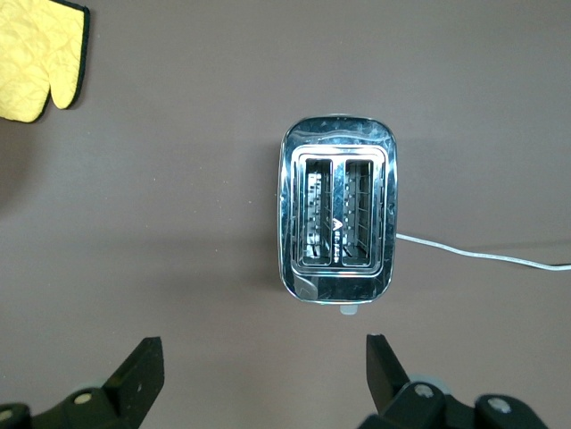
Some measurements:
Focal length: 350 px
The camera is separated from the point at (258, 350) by 65.4 cm.
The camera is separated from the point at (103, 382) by 66.9 cm.
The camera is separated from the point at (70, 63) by 60.9 cm.
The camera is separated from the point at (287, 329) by 64.8 cm.
